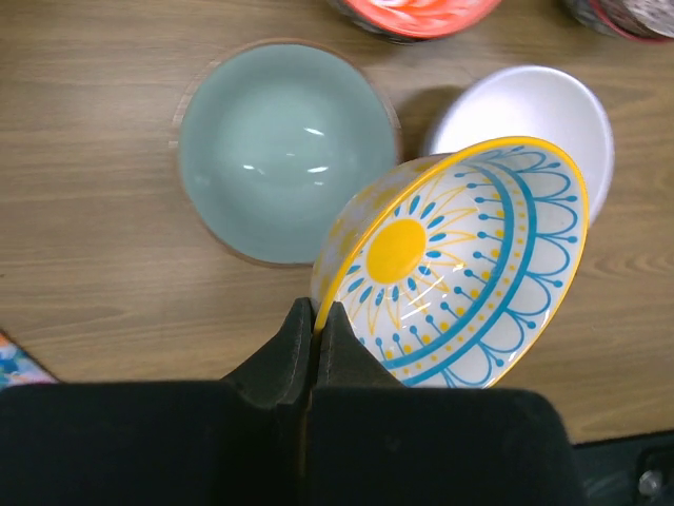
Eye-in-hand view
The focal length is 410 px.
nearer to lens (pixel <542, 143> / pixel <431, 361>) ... pixel <542, 143>
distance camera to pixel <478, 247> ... 18.9 centimeters
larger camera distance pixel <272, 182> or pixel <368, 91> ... pixel <272, 182>
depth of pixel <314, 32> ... 25.7 centimeters
